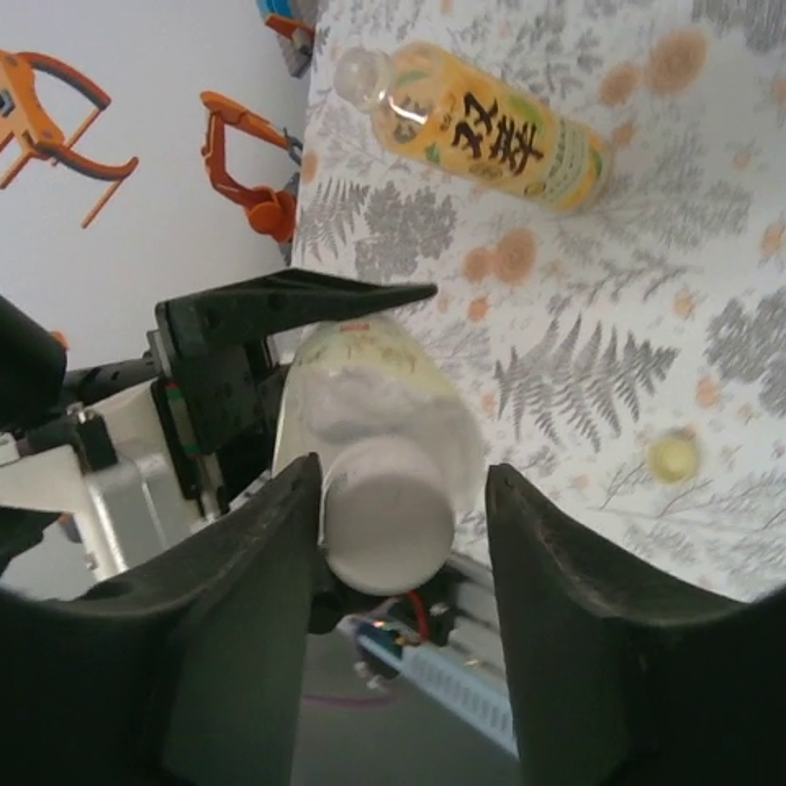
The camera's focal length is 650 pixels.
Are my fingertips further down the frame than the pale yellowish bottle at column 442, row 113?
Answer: Yes.
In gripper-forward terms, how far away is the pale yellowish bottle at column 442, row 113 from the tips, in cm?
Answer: Roughly 26.1 cm.
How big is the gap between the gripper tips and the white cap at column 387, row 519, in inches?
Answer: I estimate 0.5 in.
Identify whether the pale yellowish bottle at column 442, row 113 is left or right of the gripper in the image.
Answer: Right, as far as I can tell.
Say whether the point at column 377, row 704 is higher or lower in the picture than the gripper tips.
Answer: In the picture, the point at column 377, row 704 appears lower than the gripper tips.
